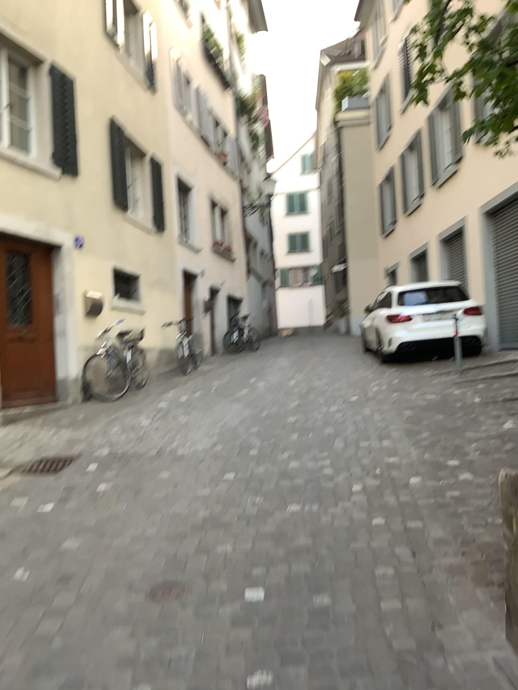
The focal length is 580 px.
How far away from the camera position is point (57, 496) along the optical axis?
4.08m

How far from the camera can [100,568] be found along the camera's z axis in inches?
116

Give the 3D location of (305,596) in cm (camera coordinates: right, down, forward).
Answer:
(20, 110, 252)

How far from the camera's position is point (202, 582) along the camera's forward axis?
107 inches

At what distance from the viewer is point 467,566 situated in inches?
104

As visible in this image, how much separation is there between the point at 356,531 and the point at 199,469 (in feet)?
5.50

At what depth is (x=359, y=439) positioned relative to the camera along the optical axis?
4.95m

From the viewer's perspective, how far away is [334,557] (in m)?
2.84

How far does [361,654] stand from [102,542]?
1737mm

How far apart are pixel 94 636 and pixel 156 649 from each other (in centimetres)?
31

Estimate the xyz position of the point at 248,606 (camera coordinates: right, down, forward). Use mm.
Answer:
(-51, 1130, 2473)

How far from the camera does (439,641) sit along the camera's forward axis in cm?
212

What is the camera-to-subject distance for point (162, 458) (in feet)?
15.9

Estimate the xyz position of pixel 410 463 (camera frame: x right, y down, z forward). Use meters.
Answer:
(1.09, 0.87, 4.18)

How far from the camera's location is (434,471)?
3.96 m

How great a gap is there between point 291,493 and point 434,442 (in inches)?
57.6
